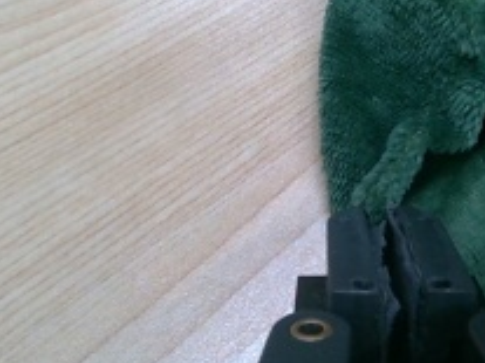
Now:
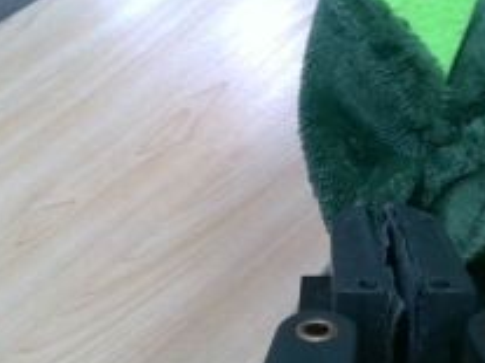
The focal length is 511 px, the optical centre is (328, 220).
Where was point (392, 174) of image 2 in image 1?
moved
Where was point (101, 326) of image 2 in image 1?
out of view
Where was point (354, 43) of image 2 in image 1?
moved
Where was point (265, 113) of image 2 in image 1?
out of view
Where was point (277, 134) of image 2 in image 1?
out of view
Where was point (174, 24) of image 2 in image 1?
out of view
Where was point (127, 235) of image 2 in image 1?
out of view
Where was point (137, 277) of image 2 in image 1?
out of view
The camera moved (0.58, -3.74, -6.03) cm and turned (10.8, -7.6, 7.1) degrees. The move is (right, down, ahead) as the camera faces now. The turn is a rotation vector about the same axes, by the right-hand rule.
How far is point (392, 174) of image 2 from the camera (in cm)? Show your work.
Same point in image 1: it moved, so can't triangulate
Depth ≈ 11.0 cm
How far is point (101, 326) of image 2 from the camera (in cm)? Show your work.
Same point in image 1: out of view, so can't triangulate
Depth ≈ 20.6 cm
